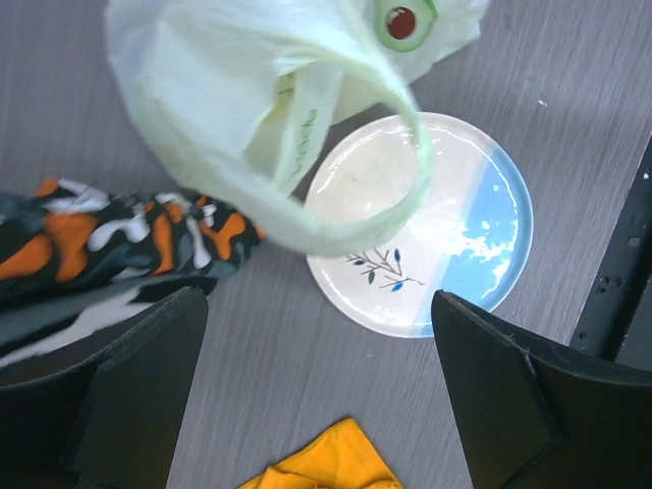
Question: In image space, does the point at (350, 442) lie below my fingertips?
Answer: Yes.

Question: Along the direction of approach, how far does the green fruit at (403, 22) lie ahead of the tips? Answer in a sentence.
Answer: Along where the gripper points, the separation between its tips and the green fruit at (403, 22) is 22.2 centimetres.

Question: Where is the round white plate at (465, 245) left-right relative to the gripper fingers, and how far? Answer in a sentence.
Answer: The left/right gap between the gripper fingers and the round white plate at (465, 245) measures 13.2 centimetres to the right.

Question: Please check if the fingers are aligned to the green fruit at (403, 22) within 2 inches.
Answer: no

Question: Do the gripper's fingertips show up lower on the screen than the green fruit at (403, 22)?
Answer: Yes.

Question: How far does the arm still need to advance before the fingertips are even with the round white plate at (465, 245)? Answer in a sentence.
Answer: Counting only the direction the gripper points, the round white plate at (465, 245) is ahead of the jaw tips by 15.5 centimetres.

